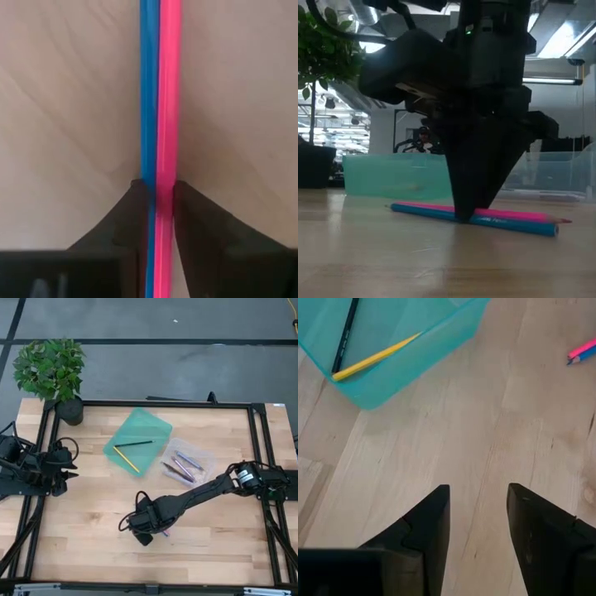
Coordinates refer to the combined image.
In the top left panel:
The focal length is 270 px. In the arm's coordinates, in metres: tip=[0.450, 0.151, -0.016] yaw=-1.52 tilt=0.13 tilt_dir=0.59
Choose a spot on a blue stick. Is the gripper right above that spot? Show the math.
Blue stick: at (146, 98)
Where the gripper would land: (165, 195)
Gap right in the picture ≈ -0.007 m
Gap up in the picture ≈ 0.039 m
Picture right, in the arm's axes = (cos(yaw), sin(yaw)) = (cos(-1.52), sin(-1.52)) = (0.051, -0.999)
Picture up, in the arm's axes = (-sin(yaw), cos(yaw)) = (0.999, 0.051)
Move = gap right × picture right + gap up × picture up = -0.007 × (0.051, -0.999) + 0.039 × (0.999, 0.051) = (0.039, 0.009) m
Target = tip + move = (0.450, 0.151) + (0.039, 0.009) = (0.489, 0.160) m
Length of the move = √(0.039² + 0.009²) = 0.040 m
Lined up (within 0.02 m)? 0.040 ≥ 0.02, so no
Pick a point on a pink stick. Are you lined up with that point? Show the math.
Pink stick: at (165, 179)
Where the gripper would land: (165, 195)
Gap right in the picture ≈ 0.000 m
Gap up in the picture ≈ 0.012 m
Picture right, in the arm's axes = (cos(yaw), sin(yaw)) = (cos(-1.52), sin(-1.52)) = (0.051, -0.999)
Picture up, in the arm's axes = (-sin(yaw), cos(yaw)) = (0.999, 0.051)
Move = gap right × picture right + gap up × picture up = 0.000 × (0.051, -0.999) + 0.012 × (0.999, 0.051) = (0.012, 0.001) m
Target = tip + move = (0.450, 0.151) + (0.012, 0.001) = (0.462, 0.152) m
Length of the move = √(0.012² + 0.001²) = 0.012 m
Lined up (within 0.02 m)? 0.012 < 0.02, so yes
